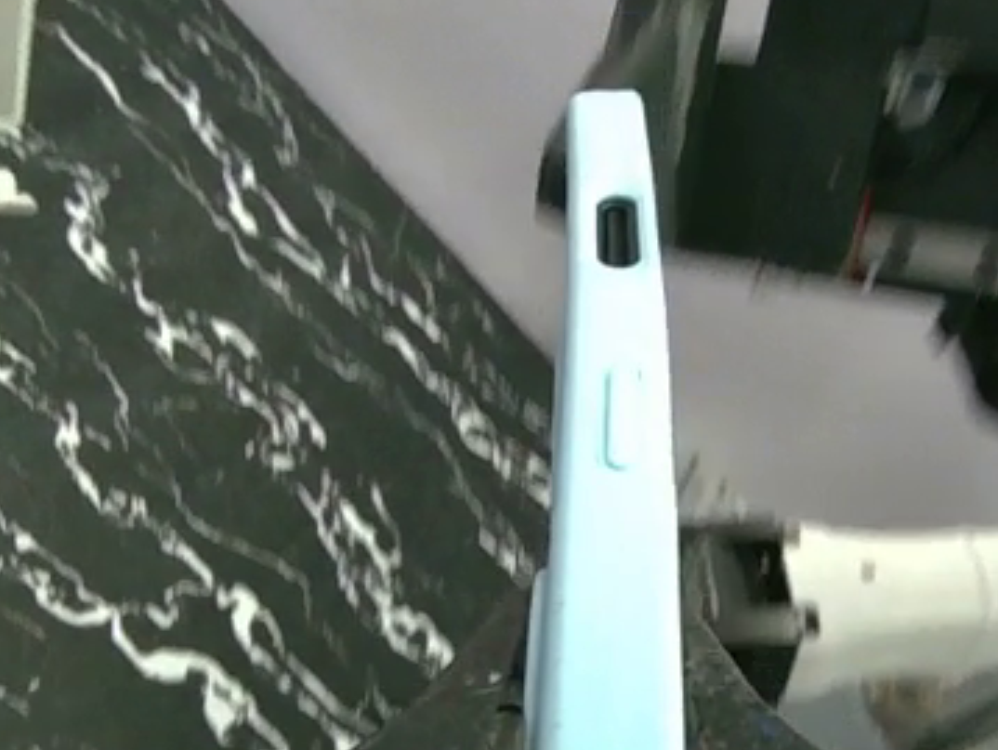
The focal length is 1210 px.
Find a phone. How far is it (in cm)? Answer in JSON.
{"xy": [603, 623], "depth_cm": 10.4}
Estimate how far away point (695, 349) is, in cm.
81.0
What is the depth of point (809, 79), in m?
0.272
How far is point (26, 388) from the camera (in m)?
0.483
